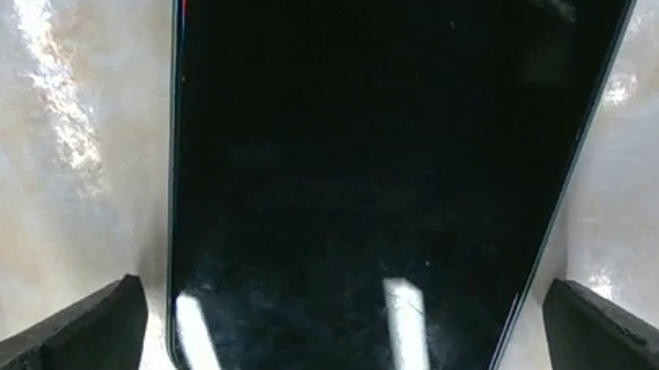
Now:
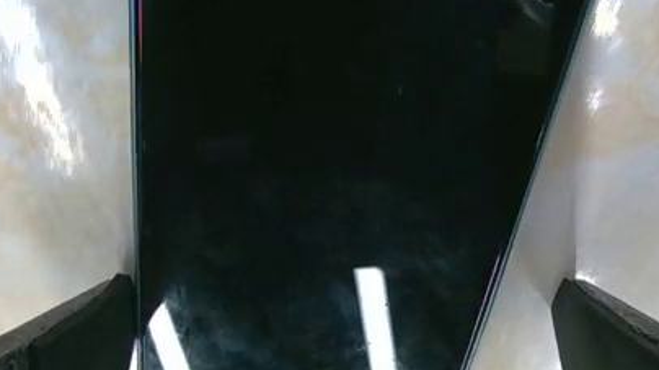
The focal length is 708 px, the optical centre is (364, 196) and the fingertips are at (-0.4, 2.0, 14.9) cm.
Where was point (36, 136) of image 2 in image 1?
[81, 67]
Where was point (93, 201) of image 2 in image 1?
[137, 139]
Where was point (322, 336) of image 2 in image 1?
[357, 294]
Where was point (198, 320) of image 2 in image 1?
[230, 272]
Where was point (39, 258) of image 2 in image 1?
[81, 200]
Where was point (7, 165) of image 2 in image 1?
[52, 97]
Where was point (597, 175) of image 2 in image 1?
out of view
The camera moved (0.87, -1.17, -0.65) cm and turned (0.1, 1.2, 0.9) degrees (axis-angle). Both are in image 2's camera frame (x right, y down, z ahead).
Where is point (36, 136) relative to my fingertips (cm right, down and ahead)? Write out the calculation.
In image 1: (81, 67)
Lens distortion: small
Without the rotation = (81, 67) rotated by (-0.1, -1.2, -0.9) degrees = (62, 72)
Disparity in y = 72 - 136 = -64 px
Pixels from centre = 72 - 196 = -124 px
Depth = (focal length * move down - pixels from centre * move ahead) / disparity = (708 * (-1.17) - (-124) * (-0.65)) / (-64) = (-828.36 - 80.6) / (-64) = -908.96 / (-64) = 14.2 cm
Right of the camera = (x - centre x) * depth / focal length = (36 - 364) * 14.2 / 708 = -6.6 cm
Down from the camera = (y - centre y) * depth / focal length = (136 - 196) * 14.2 / 708 = -1.2 cm
Offset = (right, down, depth) - fingertips = (-6.6, -1.2, 14.2) - (-0.4, 2.0, 14.9) = (-6.2, -3.2, -0.7) cm
Between the fingers? no
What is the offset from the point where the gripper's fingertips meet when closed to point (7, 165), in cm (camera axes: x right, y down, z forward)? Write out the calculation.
In image 1: (52, 97)
Lens distortion: small
Without the rotation = (52, 97) rotated by (-0.1, -1.2, -0.9) degrees = (33, 102)
Disparity in y = 102 - 165 = -63 px
Pixels from centre = 102 - 196 = -94 px
Depth = (focal length * move down - pixels from centre * move ahead) / disparity = (708 * (-1.17) - (-94) * (-0.65)) / (-63) = (-828.36 - 61.1) / (-63) = -889.46 / (-63) = 14.1 cm
Right of the camera = (x - centre x) * depth / focal length = (7 - 364) * 14.1 / 708 = -7.1 cm
Down from the camera = (y - centre y) * depth / focal length = (165 - 196) * 14.1 / 708 = -0.6 cm
Offset = (right, down, depth) - fingertips = (-7.1, -0.6, 14.1) - (-0.4, 2.0, 14.9) = (-6.7, -2.6, -0.8) cm
Between the fingers? no
